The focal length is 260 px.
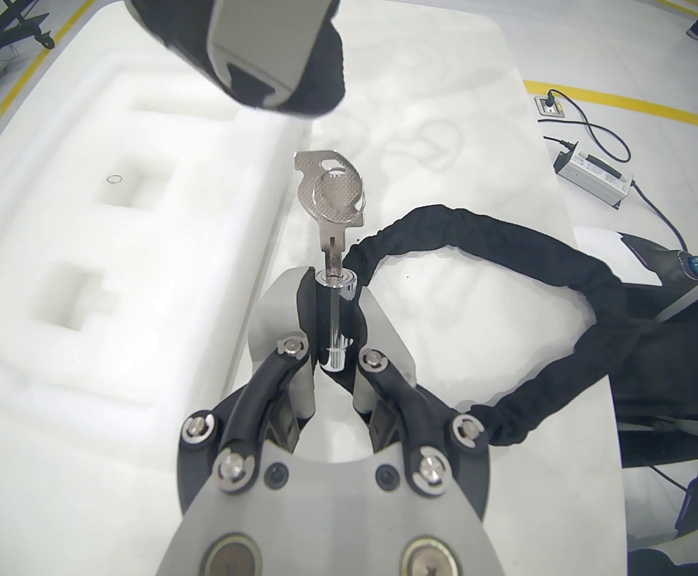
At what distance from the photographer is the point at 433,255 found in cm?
21.3

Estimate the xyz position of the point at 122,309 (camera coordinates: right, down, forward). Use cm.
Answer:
(-12.8, 1.0, 15.4)

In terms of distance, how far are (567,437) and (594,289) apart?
0.11 m

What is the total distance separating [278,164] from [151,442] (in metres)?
0.20

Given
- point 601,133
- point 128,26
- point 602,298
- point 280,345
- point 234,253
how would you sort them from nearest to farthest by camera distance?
point 280,345 → point 234,253 → point 602,298 → point 128,26 → point 601,133

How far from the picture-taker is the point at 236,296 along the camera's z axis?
0.17 metres

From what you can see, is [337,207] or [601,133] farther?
[601,133]

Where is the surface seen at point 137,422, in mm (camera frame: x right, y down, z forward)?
(-101, 66, 128)

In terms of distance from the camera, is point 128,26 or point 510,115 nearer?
point 510,115

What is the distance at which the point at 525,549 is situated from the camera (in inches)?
5.75

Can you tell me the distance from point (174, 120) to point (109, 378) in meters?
0.20

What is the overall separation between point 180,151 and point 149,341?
0.484 feet

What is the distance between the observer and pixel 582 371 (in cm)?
16.4

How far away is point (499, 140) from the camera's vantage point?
10.20 inches

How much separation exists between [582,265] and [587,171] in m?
1.16

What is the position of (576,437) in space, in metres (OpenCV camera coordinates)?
(0.169, 0.100, 0.169)

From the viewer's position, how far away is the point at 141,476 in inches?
6.06

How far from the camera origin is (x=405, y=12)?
33.8 centimetres

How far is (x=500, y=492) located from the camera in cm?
15.7

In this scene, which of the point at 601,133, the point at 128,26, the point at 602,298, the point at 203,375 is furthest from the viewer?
the point at 601,133

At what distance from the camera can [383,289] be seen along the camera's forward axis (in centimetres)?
20.1

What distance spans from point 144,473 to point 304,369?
15.8 cm
